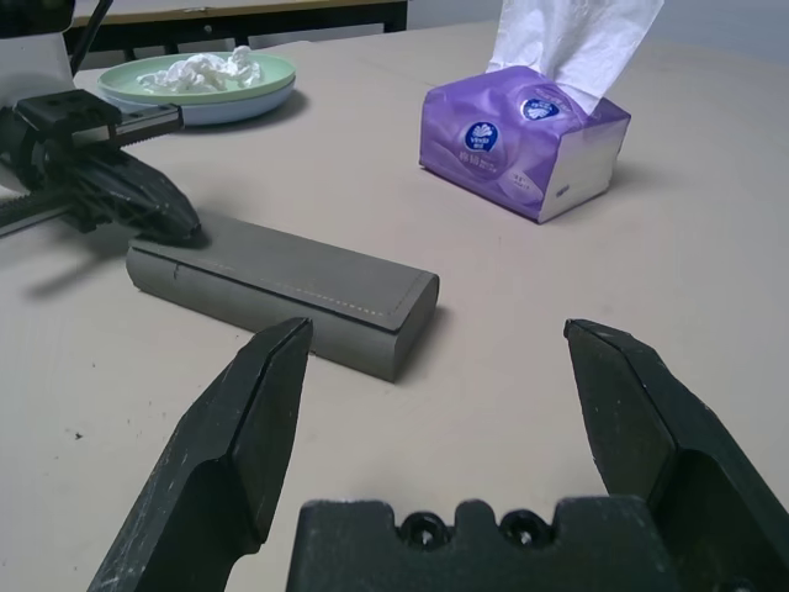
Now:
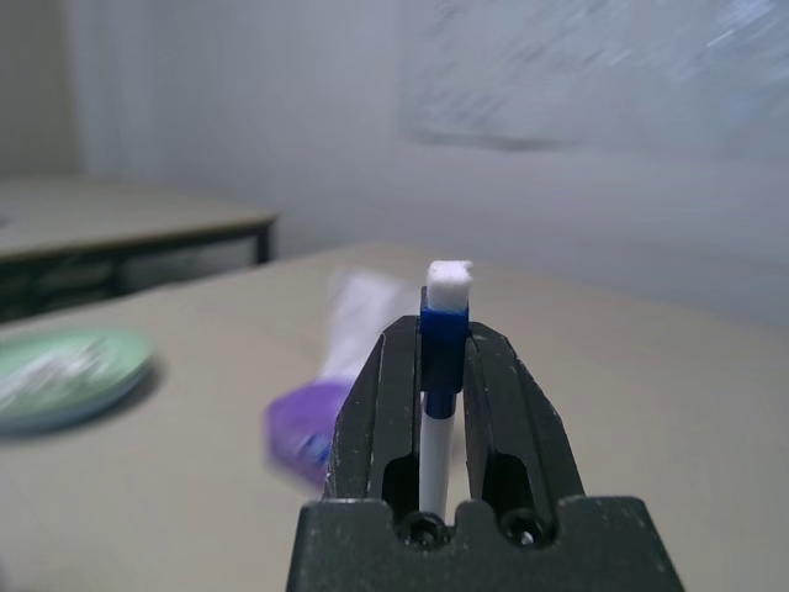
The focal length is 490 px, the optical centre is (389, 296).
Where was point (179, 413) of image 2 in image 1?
[326, 128]
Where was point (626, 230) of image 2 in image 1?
out of view
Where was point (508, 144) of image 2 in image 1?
out of view
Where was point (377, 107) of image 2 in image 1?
out of view
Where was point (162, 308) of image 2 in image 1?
[299, 55]
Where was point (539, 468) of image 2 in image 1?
on the gripper
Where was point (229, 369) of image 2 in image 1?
[373, 101]
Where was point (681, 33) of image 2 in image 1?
out of view
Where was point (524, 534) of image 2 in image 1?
on the gripper
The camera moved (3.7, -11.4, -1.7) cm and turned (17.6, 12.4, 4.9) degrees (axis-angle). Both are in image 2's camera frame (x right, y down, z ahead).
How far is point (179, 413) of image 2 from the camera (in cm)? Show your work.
In image 1: (326, 128)
Lens distortion: small
Without the rotation = (326, 128) rotated by (-17.6, -12.4, -4.9) degrees = (211, 291)
Parallax in y = 291 - 413 = -122 px
Pixels from centre = 291 - 296 = -5 px
Depth = (focal length * move down - pixels from centre * move ahead) / parallax = (490 * (-11.4) - (-5) * (-1.7)) / (-122) = (-5586 - 8.5) / (-122) = -5594.5 / (-122) = 45.9 cm
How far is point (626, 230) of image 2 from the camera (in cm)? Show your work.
In image 1: out of view, so can't triangulate
Depth: about 101.5 cm
